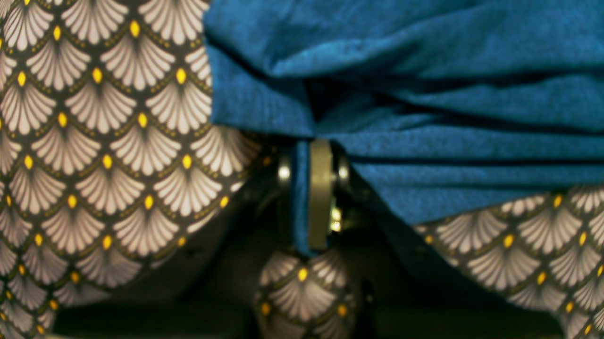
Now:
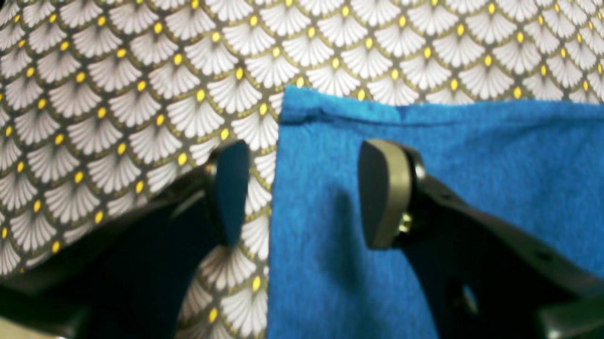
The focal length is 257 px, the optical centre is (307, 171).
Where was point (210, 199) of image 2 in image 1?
moved
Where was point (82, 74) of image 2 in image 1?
out of view
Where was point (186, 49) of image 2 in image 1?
out of view
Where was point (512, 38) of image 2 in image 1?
out of view
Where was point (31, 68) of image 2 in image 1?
out of view
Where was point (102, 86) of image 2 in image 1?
out of view
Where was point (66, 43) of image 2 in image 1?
out of view
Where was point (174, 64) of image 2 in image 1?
out of view
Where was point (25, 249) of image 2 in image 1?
out of view
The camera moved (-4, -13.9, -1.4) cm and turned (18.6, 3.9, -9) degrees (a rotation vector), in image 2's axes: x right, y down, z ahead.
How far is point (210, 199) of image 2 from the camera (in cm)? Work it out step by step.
In image 1: it moved, so can't triangulate
Depth by eye ≈ 8.5 cm
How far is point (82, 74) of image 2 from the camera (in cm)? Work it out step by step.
In image 1: out of view, so can't triangulate
Depth by eye ≈ 16.2 cm
